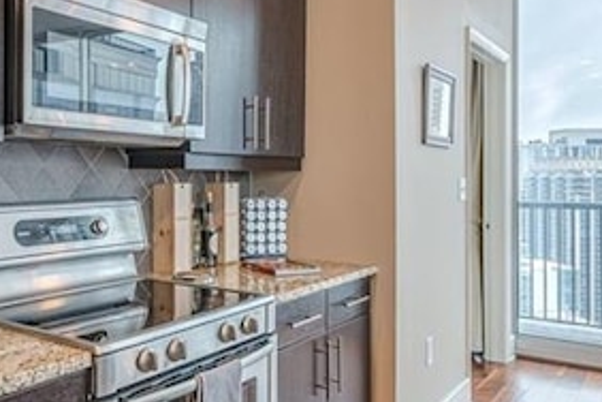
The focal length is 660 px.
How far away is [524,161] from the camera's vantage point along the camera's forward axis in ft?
16.9

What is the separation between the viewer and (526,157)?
5134mm

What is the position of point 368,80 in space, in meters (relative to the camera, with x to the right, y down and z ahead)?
(0.27, -0.52, 2.92)

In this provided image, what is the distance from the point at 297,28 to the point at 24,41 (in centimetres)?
163

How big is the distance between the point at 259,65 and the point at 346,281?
3.07 ft

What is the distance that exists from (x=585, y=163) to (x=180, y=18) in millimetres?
3669

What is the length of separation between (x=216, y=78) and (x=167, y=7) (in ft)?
1.22

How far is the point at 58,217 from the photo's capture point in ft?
6.75

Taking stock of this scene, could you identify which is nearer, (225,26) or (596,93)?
(225,26)

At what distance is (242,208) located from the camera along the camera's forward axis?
2905 mm

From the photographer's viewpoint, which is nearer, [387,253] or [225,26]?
[225,26]

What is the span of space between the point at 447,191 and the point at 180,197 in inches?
62.9

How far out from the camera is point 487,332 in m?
4.92

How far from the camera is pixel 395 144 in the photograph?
2.88 meters

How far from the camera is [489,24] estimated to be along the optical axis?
4436 millimetres

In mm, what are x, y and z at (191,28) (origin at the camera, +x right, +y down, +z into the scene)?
(-379, -585, 2193)

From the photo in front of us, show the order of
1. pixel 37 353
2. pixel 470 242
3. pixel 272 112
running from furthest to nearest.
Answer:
pixel 470 242 > pixel 272 112 > pixel 37 353

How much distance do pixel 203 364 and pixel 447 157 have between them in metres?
2.15

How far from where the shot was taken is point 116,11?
6.03 ft

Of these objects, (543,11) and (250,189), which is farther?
(543,11)

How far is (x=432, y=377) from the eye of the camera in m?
3.38

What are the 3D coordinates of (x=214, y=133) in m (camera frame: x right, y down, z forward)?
(-0.33, -0.25, 2.42)

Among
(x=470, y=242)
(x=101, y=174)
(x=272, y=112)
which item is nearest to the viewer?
(x=101, y=174)
